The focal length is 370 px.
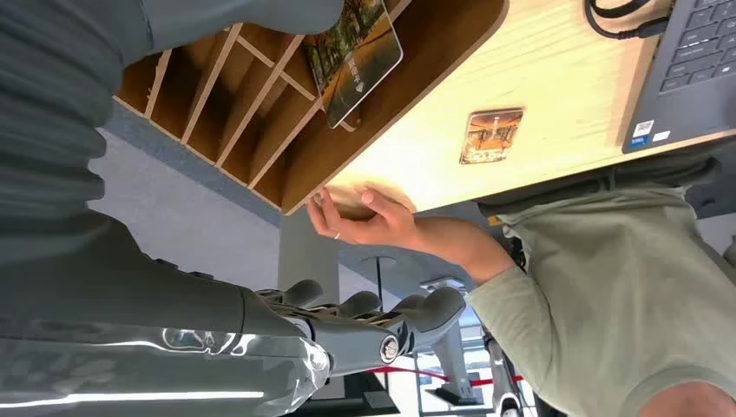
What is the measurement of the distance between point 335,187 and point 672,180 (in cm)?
69.0

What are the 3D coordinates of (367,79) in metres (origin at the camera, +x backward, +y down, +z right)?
(-0.165, -0.059, 0.000)

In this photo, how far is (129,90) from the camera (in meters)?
0.229

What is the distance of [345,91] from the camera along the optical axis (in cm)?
17.6

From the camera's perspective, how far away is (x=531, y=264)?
782 millimetres

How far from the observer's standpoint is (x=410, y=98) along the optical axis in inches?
6.82

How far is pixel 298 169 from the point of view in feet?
0.863

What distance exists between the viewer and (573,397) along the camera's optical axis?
0.630m

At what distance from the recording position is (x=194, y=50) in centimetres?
24.2

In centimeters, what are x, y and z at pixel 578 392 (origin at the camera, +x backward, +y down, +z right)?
(-62.5, 30.2, 35.7)

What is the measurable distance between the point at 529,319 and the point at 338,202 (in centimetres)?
42.2

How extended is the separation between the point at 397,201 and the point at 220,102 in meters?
0.314

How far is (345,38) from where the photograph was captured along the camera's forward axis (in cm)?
17.7

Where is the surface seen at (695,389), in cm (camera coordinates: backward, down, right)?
(-53.8, 25.6, 47.7)

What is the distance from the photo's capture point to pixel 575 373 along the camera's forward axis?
24.88 inches
